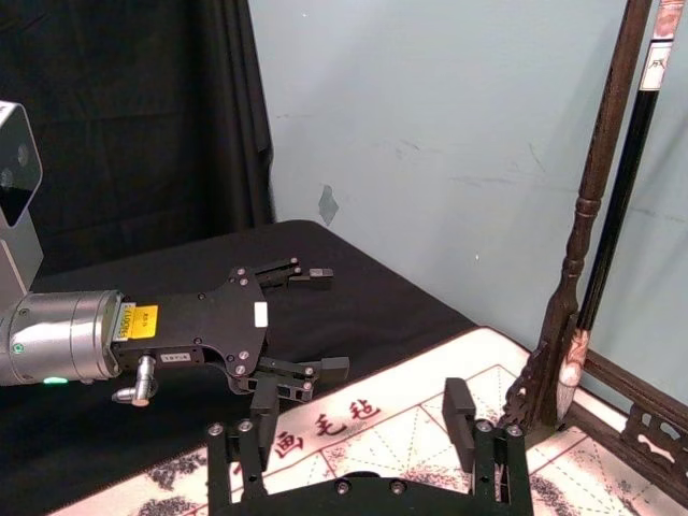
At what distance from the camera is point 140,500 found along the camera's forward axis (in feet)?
1.01

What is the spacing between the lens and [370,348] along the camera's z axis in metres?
0.45

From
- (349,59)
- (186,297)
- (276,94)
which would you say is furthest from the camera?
(276,94)

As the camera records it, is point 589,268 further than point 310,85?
No

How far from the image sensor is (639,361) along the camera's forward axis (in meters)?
0.35

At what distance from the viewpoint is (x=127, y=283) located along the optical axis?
1.943ft

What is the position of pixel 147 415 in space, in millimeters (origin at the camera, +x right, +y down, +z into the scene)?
(-174, 141, 377)

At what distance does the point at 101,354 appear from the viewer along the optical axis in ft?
0.83

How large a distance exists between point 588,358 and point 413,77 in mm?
362

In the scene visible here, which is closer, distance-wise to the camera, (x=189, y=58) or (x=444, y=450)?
(x=444, y=450)

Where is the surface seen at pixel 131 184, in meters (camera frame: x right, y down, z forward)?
(-0.398, -0.140, 0.799)

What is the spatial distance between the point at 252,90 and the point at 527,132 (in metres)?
0.58

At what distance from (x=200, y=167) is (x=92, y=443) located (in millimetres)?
630

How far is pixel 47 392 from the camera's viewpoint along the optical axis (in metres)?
0.40

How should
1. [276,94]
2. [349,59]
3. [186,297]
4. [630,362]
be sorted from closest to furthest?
[186,297] → [630,362] → [349,59] → [276,94]

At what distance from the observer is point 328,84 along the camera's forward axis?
25.13 inches

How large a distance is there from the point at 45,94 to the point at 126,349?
622mm

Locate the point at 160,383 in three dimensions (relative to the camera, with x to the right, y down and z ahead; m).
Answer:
(-0.177, 0.123, 0.413)

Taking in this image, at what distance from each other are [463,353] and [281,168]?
1.841 feet

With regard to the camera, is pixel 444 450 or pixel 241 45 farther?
pixel 241 45

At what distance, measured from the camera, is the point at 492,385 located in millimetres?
396

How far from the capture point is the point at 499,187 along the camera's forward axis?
0.43 m

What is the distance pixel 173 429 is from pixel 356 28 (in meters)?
0.51
